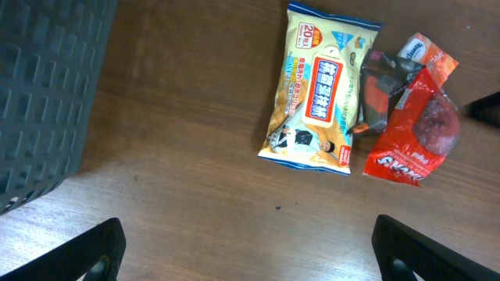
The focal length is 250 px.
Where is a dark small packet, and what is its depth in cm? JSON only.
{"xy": [389, 71], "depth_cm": 35.8}
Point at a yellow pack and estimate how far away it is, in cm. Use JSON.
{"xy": [308, 144], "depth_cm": 34.9}
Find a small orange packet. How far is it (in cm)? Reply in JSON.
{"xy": [420, 51], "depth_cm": 35.6}
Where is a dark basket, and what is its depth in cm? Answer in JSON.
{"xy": [55, 30], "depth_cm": 25.1}
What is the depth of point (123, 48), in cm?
37.5
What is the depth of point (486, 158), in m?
0.39
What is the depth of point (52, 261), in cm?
6.3
